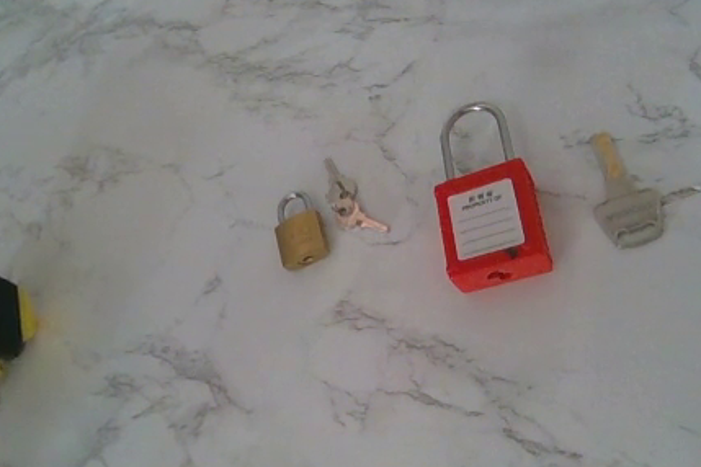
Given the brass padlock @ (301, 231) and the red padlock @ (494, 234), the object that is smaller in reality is the brass padlock.
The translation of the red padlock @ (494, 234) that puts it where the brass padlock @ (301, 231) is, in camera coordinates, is 7.6 centimeters left, 0.7 centimeters up and 6.6 centimeters forward.
